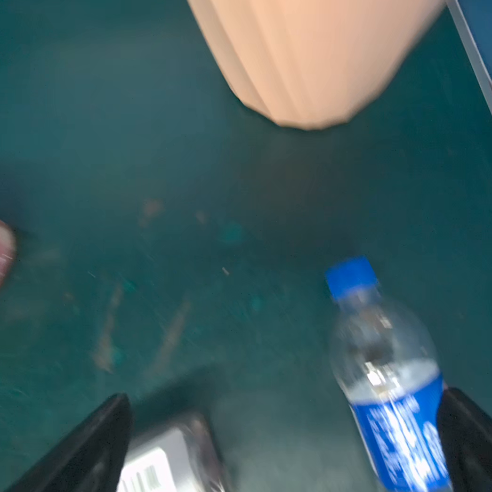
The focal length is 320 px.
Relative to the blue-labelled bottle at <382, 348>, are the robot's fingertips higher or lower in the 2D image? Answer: lower
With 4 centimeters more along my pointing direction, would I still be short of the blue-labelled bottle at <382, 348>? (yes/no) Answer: yes
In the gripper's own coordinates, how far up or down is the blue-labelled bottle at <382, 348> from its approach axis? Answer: down by 4.9 centimeters
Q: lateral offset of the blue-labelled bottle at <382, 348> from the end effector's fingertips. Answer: right by 6.3 centimeters
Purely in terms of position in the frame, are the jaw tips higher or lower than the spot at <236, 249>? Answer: lower
